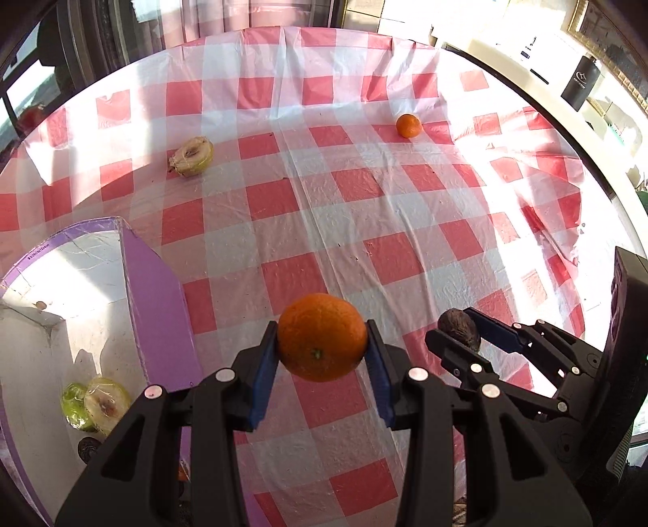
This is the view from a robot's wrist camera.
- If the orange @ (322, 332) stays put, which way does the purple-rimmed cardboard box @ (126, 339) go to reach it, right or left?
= right
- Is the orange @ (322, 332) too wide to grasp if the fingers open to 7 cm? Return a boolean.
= False
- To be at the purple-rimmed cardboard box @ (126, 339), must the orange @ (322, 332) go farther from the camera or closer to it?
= farther
